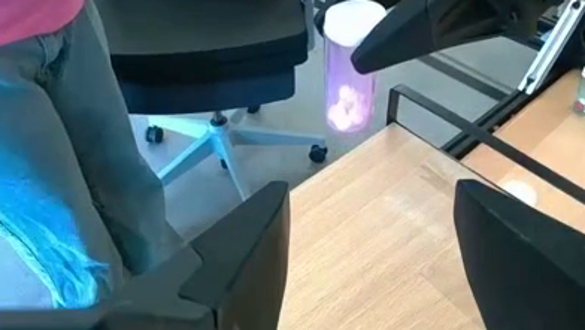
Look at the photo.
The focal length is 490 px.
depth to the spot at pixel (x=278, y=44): 1.12 m.
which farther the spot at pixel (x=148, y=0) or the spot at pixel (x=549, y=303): The spot at pixel (x=148, y=0).
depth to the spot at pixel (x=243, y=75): 1.16 m.
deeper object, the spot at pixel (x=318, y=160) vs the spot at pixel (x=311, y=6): The spot at pixel (x=318, y=160).
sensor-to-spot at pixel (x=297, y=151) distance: 1.73 m.
